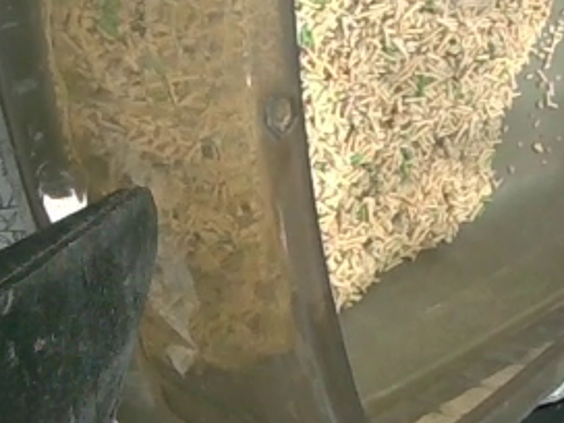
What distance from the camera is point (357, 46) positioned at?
273 mm

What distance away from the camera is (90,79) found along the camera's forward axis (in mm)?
163

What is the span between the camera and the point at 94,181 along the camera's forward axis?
0.564 feet

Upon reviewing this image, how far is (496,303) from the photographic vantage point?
30.1 centimetres

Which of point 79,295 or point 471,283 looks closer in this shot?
point 79,295

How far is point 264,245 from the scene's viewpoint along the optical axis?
154 millimetres

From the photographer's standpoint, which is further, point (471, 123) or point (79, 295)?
point (471, 123)

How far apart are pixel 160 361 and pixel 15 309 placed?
79 millimetres

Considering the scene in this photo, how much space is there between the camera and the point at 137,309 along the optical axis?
5.84 inches

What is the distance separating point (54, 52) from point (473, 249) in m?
0.216

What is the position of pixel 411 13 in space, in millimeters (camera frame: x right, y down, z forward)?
(46, -71, 284)

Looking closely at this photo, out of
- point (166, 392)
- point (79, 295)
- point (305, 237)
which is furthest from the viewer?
point (166, 392)

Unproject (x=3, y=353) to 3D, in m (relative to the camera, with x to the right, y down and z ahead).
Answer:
(-0.032, 0.016, 0.101)

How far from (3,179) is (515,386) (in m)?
0.154

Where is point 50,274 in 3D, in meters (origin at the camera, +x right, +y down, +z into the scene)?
(-0.030, 0.008, 0.113)

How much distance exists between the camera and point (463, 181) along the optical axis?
1.106ft

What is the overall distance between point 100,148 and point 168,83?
0.083 ft

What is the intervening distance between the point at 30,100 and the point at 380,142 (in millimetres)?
154

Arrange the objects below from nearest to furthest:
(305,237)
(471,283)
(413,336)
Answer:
(305,237) → (413,336) → (471,283)

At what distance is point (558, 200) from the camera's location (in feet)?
1.225

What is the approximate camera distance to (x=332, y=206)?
0.282 m

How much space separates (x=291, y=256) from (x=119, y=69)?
0.048 m
